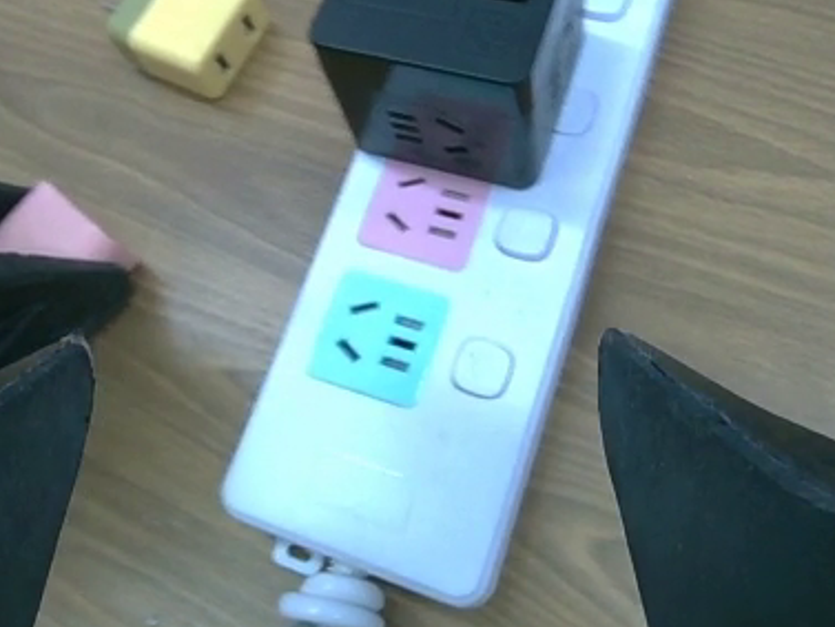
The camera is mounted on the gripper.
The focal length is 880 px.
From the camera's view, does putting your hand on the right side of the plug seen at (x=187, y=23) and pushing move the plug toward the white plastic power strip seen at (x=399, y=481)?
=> no
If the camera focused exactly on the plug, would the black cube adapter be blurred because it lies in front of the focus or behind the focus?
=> in front of the focus
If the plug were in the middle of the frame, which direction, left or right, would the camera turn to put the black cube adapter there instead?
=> right
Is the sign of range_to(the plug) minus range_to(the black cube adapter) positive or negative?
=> positive
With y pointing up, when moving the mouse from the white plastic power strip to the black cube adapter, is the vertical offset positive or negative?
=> positive
